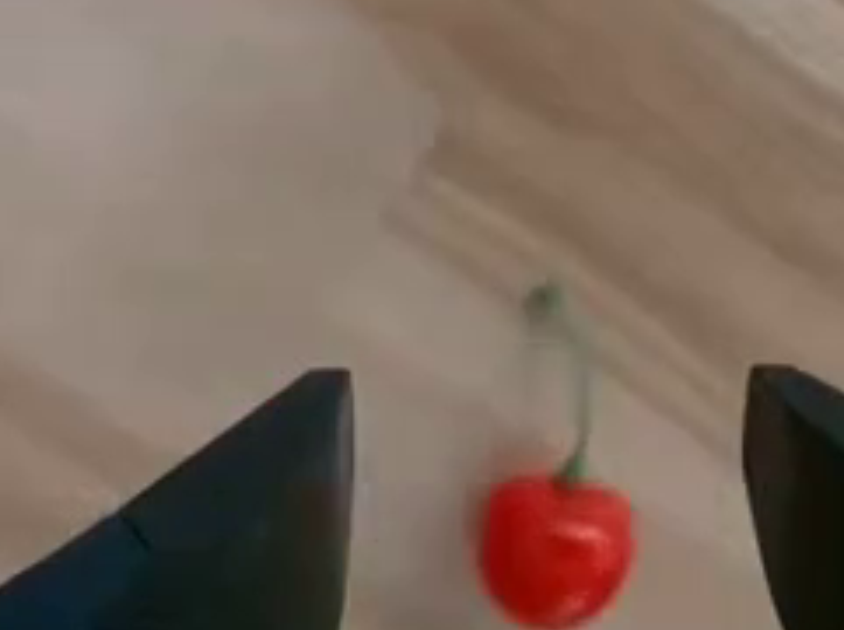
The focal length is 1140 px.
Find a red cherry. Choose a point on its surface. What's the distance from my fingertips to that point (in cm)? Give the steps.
Where the fingertips would meet: at (566, 418), depth ≈ 10.9 cm
Red cherry: at (555, 519), depth ≈ 18.7 cm
Ahead = object depth - fingertip depth = 18.7 - 10.9 = 7.8 cm
Right of the fingertips ≈ 0.6 cm
Down from the fingertips ≈ 3.0 cm
Total distance = sqrt(ahead^2 + right^2 + down^2) = sqrt(7.8^2 + 0.6^2 + 3.0^2) = 8.4 cm
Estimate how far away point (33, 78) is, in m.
0.18
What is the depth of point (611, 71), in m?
0.19
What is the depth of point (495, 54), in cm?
18.8
